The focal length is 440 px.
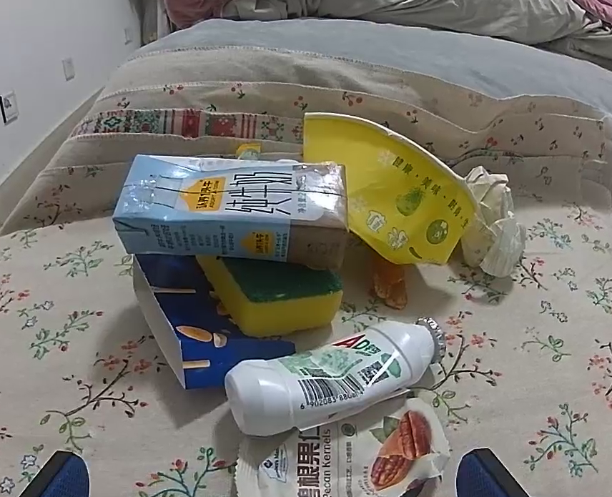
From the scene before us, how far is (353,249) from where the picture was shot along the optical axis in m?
0.323

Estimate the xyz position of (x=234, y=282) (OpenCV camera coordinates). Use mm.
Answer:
(-37, 17, 228)

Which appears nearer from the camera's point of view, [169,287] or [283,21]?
[169,287]

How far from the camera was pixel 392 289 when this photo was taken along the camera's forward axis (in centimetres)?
27.4

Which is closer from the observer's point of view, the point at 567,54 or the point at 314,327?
the point at 314,327

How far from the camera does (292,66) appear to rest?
0.362 metres

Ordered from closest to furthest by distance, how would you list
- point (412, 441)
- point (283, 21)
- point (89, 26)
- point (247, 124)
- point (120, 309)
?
point (412, 441)
point (120, 309)
point (247, 124)
point (283, 21)
point (89, 26)

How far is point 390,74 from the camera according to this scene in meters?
0.374

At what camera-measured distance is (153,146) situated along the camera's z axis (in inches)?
13.59

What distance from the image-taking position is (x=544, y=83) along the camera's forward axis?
0.515 metres

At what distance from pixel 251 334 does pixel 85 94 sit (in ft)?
5.906

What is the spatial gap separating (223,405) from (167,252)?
0.087 m

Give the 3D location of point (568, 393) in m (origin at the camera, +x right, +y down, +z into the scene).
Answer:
(0.158, 0.078, 0.219)

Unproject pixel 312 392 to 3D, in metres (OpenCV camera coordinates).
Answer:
(0.003, 0.062, 0.183)

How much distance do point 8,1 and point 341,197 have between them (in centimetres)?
138.7

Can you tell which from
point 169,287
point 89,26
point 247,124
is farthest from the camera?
point 89,26

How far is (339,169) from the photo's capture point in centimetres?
23.4

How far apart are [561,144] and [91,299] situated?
453 mm

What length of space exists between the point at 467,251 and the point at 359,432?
0.167m

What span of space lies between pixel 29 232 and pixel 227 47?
0.246m

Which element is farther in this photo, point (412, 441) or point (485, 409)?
point (485, 409)

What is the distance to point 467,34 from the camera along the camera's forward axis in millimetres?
1009

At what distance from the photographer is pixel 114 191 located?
35.3 cm
